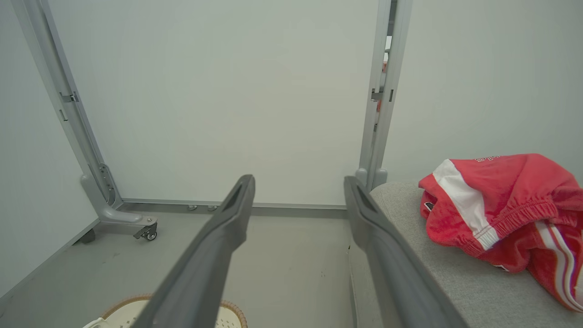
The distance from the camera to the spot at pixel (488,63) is 58 centimeters.
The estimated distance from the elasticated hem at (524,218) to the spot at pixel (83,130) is 106 centimeters.
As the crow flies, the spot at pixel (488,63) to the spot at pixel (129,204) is 130 centimeters.
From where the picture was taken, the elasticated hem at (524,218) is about 20 centimeters away.
